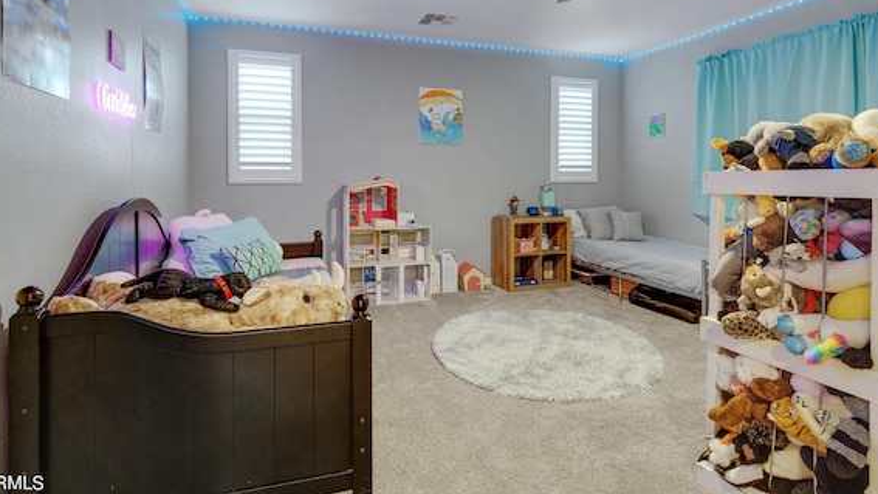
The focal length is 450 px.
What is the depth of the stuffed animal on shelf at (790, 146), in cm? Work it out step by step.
Opposite edges: (754, 144), (819, 144)
Real size ≈ 19.3 cm
Size in pixels = 819 - 754 = 65 px
Depth = focal length · real size / size in pixels = 450 · 19.3 / 65 = 133.6 cm
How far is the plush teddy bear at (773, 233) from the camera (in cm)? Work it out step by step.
Opposite edges: (752, 243), (789, 226)
Real size ≈ 12.6 cm
Size in pixels = √((789 - 752)² + (243 - 226)²) = 41 px
Depth = focal length · real size / size in pixels = 450 · 12.6 / 41 = 138.3 cm
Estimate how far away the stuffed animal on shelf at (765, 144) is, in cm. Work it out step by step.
Opposite edges: (765, 120), (765, 170)
Real size ≈ 15.9 cm
Size in pixels = 170 - 120 = 50 px
Depth = focal length · real size / size in pixels = 450 · 15.9 / 50 = 143.1 cm
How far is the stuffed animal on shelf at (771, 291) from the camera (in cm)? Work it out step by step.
Opposite edges: (738, 292), (804, 292)
Real size ≈ 20.1 cm
Size in pixels = 804 - 738 = 66 px
Depth = focal length · real size / size in pixels = 450 · 20.1 / 66 = 137.0 cm
